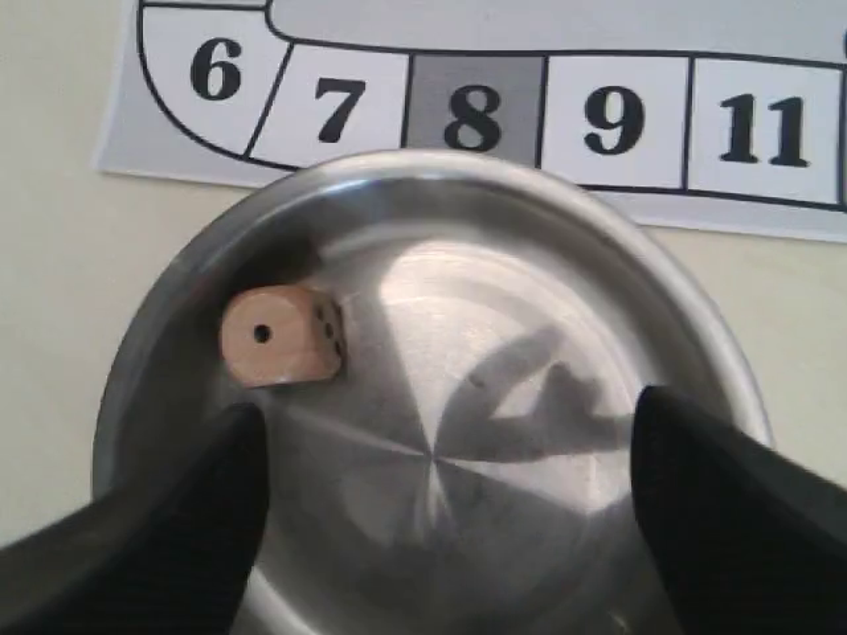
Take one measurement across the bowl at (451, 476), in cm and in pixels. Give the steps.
Physical span ≈ 17.3 cm
Edges: (105, 392), (757, 392)
Span in the image = 757 − 105 = 652 px
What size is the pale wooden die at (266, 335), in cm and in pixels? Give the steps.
Physical span ≈ 3.8 cm
Edges: (220, 341), (341, 328)
Span in the image = √((341 − 220)² + (341 − 328)²) = 122 px
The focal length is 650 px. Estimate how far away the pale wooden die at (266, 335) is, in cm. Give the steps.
Depth = focal length × physical span ÷ span in the image = 650 × 3.8 ÷ 122 = 20.2 cm
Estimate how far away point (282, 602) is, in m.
0.207
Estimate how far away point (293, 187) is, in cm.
18.1
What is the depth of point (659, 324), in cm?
17.9
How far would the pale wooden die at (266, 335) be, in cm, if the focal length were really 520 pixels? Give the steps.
Depth = focal length × physical span ÷ span in the image = 520 × 3.8 ÷ 122 = 16.2 cm
